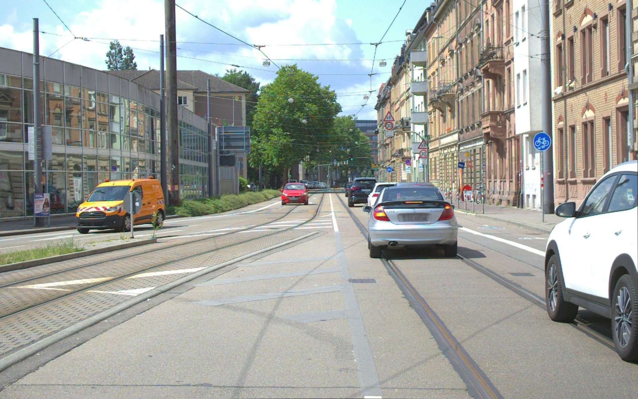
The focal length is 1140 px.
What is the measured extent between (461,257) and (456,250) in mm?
204

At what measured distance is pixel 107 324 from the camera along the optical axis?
470 inches

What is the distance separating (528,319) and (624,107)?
25.9 metres

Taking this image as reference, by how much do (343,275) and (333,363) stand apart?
27.3 feet

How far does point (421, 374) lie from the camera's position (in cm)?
895

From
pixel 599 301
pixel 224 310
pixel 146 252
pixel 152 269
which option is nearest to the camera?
pixel 599 301

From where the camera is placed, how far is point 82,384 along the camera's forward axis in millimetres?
8499

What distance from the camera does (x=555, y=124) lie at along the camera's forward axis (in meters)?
43.6

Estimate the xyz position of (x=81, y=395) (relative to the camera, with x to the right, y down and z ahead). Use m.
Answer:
(-1.65, 1.39, 7.98)

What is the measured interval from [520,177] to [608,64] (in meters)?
19.9

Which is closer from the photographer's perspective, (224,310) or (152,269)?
(224,310)

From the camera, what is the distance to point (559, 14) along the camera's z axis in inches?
1826

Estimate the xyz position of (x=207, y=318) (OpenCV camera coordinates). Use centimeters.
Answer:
(-118, 131, 1225)

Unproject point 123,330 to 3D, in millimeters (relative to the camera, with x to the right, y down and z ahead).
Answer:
(-1939, 1340, 11395)

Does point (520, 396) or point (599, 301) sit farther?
point (599, 301)

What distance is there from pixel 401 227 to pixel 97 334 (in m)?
10.7

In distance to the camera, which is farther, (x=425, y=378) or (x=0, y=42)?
(x=0, y=42)

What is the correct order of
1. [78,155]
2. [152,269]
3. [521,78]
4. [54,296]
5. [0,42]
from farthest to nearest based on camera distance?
[521,78], [78,155], [0,42], [152,269], [54,296]

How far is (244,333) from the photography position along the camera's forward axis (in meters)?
11.1

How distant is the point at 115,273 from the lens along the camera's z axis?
1838 centimetres

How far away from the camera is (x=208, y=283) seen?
16.3m

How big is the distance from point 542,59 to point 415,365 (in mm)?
40335

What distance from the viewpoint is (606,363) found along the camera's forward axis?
9.28 metres
